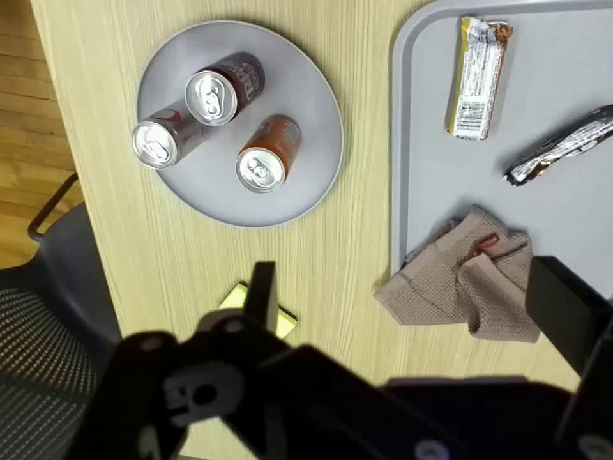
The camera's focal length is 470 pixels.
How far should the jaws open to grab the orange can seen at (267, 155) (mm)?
Looks like 51 millimeters.

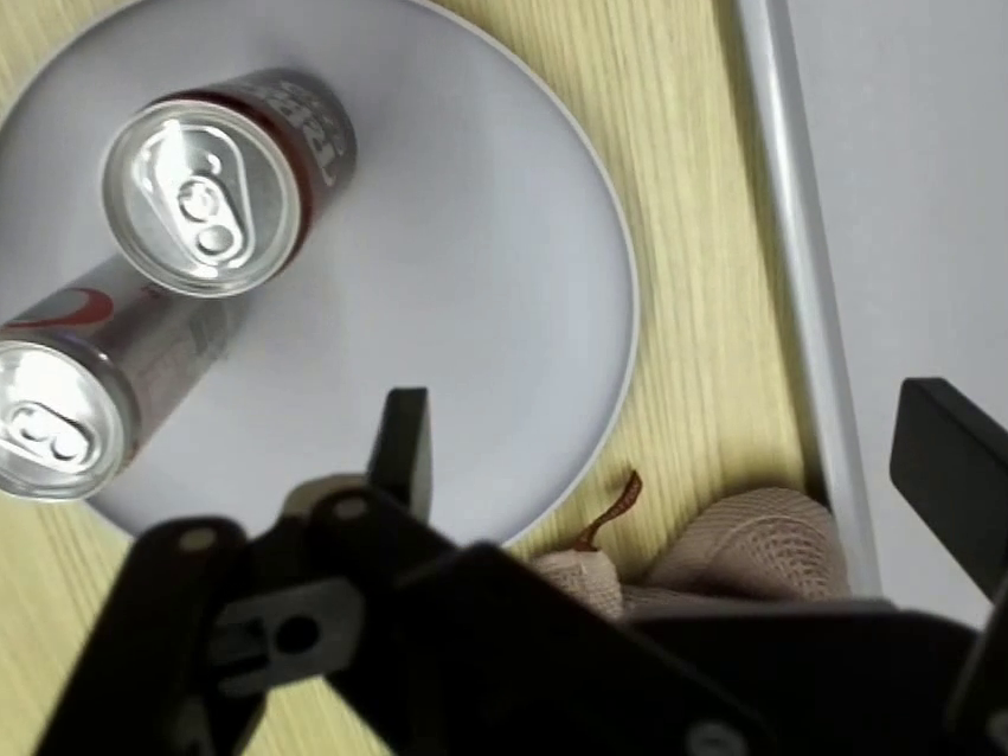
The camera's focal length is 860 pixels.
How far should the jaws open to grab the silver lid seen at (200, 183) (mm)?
Looks like 54 millimeters.

